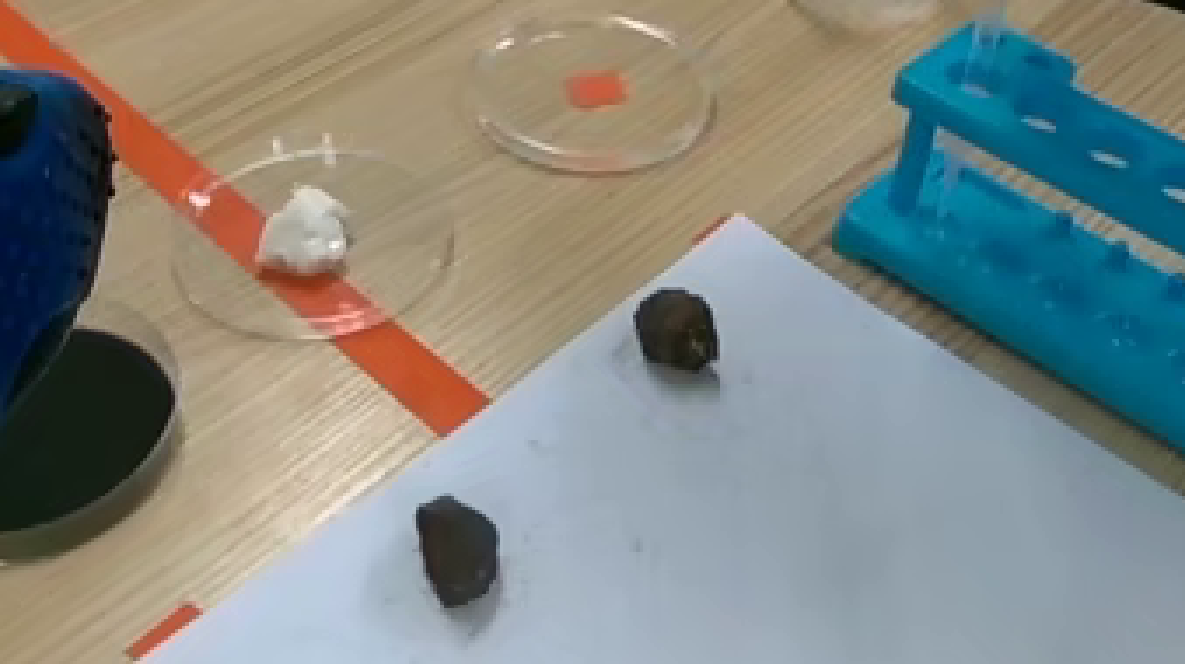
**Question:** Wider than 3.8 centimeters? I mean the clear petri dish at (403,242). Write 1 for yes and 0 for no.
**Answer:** 1

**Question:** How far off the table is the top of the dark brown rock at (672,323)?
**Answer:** It reaches 1.8 centimeters.

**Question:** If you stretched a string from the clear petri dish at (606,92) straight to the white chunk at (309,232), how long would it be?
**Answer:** 13.8 centimeters

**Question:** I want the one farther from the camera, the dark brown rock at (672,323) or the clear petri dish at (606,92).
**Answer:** The clear petri dish lies farther out.

